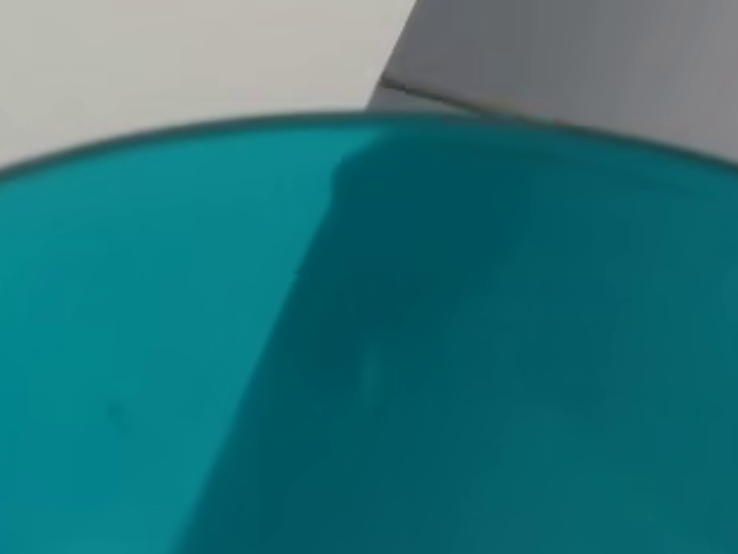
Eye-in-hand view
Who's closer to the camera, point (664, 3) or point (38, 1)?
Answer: point (38, 1)
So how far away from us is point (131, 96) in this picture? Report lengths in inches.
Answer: 13.0
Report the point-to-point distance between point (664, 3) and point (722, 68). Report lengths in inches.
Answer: 1.5
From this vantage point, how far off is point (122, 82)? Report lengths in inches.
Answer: 12.8
